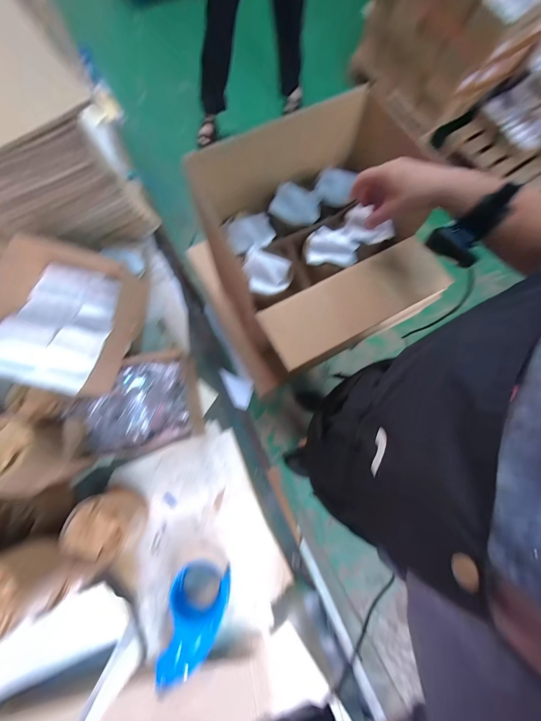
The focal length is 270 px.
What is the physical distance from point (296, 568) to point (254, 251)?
54.5 centimetres

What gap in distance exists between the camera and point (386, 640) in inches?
43.16

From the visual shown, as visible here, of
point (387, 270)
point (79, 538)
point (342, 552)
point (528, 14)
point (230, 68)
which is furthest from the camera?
point (230, 68)

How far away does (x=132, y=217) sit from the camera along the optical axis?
559 mm

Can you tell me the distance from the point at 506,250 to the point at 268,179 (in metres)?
0.456

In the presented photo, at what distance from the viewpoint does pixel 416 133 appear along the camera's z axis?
5.110 feet

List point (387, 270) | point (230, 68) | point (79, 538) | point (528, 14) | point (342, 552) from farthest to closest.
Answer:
point (230, 68) > point (528, 14) > point (342, 552) > point (387, 270) > point (79, 538)

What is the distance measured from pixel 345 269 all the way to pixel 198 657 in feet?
2.060

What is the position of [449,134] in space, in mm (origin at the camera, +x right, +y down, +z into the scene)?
(999, -1260, 1521)

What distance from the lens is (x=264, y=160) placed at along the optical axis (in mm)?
532

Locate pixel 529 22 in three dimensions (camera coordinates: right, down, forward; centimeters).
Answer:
(117.6, -153.8, 124.0)

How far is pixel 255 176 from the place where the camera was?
57.2 centimetres

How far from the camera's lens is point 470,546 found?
155mm

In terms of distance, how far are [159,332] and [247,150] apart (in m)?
0.384

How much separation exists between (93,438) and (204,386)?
7.65 inches

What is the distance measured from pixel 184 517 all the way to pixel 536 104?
2292mm

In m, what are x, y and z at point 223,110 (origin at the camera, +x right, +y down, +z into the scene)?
(-0.310, -1.646, 1.799)

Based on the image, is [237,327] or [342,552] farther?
[342,552]

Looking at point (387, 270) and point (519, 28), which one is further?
point (519, 28)

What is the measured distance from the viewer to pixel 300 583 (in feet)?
1.459

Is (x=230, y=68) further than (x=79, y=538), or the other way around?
(x=230, y=68)

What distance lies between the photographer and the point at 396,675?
1020 mm

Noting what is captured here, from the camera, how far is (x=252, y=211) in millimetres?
674
